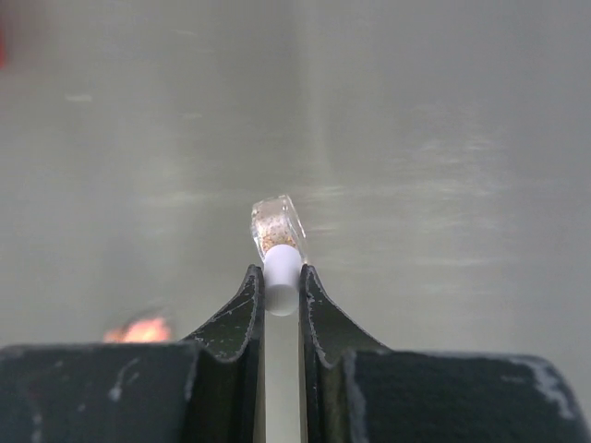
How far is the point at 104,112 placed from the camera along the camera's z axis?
0.334 metres

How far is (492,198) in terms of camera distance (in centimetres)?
29.3

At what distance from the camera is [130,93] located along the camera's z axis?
32.5 centimetres

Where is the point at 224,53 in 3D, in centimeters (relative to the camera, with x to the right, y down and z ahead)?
(-5.9, -14.3, 30.0)

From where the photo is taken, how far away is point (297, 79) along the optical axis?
295mm

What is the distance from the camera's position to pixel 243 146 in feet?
1.048

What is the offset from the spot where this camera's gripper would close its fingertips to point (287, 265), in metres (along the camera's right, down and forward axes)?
(0.001, -0.005, -0.011)

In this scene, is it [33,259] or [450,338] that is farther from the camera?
[33,259]

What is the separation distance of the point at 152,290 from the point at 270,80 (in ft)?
0.800

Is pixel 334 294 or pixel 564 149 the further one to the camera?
pixel 334 294

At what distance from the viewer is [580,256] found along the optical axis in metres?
0.293

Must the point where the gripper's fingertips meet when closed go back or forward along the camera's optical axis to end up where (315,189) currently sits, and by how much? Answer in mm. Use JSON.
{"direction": "forward", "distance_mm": 169}

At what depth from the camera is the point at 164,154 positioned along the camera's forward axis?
0.336m

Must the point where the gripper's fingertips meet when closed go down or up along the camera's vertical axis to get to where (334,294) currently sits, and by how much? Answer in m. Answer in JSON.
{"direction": "down", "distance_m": 0.047}

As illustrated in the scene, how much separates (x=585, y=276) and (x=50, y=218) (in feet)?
1.678

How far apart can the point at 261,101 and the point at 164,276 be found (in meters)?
0.203

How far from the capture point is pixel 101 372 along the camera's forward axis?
0.032 metres

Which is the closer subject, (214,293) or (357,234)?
(357,234)

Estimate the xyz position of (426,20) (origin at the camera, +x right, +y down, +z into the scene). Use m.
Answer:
(0.097, -0.152, 0.266)

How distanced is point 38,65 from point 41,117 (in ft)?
0.154

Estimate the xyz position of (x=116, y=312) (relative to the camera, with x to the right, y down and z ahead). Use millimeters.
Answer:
(-199, 98, 400)

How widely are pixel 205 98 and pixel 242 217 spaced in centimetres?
11.0

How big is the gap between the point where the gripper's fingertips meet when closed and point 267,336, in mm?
70

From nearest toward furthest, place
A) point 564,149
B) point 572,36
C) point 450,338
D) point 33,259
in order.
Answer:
1. point 572,36
2. point 564,149
3. point 450,338
4. point 33,259

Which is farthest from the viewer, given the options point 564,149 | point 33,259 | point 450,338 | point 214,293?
point 33,259

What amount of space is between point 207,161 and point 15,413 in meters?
0.314

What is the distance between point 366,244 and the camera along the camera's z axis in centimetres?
32.4
